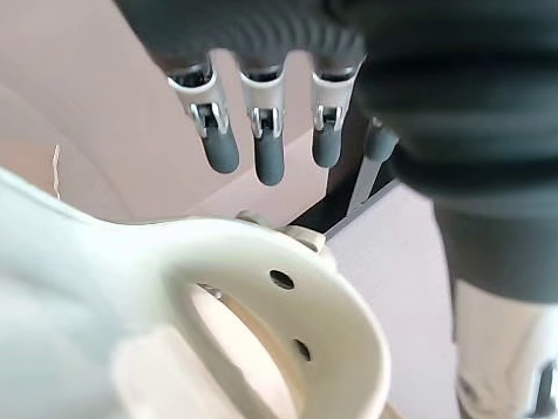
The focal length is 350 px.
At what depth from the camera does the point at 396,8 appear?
48 millimetres

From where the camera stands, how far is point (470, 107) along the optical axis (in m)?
0.047

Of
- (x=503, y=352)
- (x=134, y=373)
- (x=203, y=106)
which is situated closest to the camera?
(x=503, y=352)

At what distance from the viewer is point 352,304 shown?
0.307ft

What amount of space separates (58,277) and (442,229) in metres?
0.092

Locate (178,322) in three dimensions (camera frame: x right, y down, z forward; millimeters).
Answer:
(-30, 34, 108)

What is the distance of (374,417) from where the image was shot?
0.092 meters

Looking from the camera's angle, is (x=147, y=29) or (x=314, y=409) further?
(x=314, y=409)

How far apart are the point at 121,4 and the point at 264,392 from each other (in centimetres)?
10.7

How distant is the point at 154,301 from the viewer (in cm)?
10.3

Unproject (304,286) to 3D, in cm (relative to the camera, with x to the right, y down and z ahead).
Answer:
(0.7, 2.1, 9.5)

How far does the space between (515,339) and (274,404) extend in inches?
3.02

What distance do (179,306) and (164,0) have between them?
7.9 cm

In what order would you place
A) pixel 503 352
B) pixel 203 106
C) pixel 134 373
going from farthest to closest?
pixel 203 106, pixel 134 373, pixel 503 352

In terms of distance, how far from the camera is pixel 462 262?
0.207ft

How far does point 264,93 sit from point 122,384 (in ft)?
0.370

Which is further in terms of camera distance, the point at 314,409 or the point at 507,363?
the point at 314,409

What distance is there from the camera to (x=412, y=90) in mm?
53

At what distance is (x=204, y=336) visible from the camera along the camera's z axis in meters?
0.112

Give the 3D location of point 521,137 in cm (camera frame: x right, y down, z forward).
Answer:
(3.1, -0.9, 4.5)

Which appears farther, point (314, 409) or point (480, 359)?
point (314, 409)

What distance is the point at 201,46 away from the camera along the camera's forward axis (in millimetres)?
77
